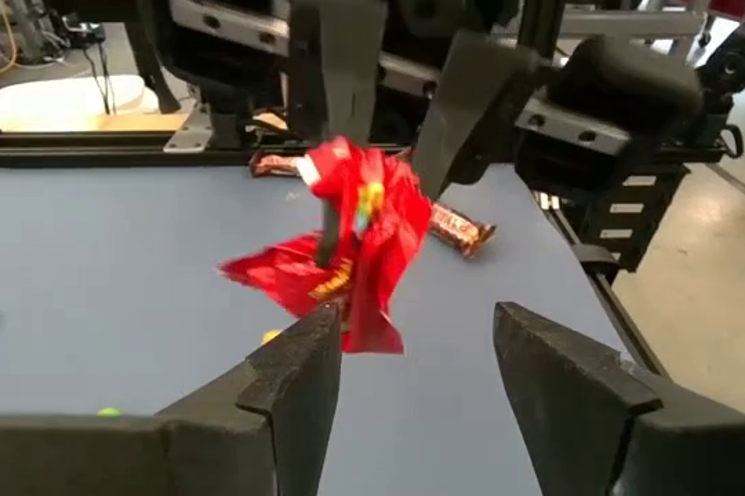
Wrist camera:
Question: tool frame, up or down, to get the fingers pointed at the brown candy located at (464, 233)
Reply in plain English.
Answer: You'd move down.

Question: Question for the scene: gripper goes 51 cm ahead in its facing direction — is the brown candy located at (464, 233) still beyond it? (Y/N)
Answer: N

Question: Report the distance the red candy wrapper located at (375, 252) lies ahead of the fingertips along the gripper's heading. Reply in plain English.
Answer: 1 cm more.

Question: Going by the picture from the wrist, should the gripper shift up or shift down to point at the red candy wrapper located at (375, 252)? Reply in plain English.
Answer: Up, in the camera frame.

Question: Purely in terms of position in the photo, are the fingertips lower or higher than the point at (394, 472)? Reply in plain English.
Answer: The fingertips are higher in the photo.

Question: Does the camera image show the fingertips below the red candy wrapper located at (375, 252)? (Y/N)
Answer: Y.

